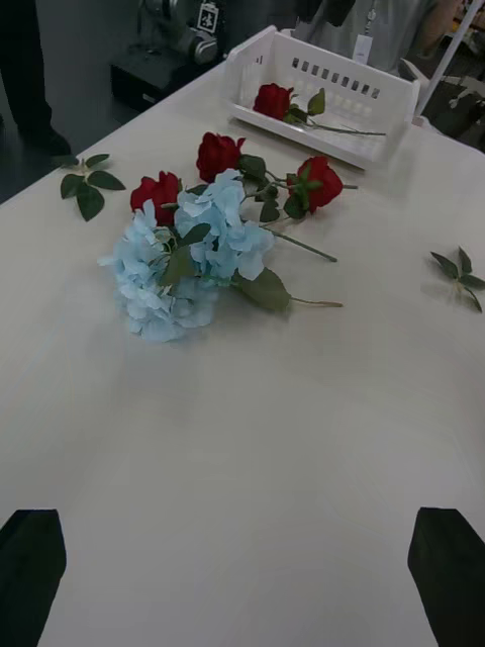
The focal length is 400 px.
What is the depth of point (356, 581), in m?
0.351
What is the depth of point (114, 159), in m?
0.663
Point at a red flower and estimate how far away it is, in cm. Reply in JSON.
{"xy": [214, 156], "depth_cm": 63.2}
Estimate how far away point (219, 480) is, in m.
0.381
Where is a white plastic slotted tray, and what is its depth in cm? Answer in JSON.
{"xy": [351, 95], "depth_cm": 91.7}
